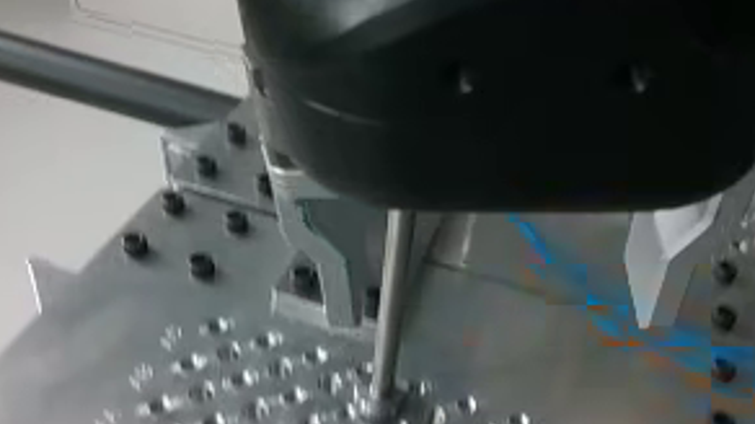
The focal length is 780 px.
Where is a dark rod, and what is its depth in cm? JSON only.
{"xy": [86, 81], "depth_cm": 47.0}
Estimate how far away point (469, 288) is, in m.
0.33
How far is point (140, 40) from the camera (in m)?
1.78
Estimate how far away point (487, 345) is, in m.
0.31
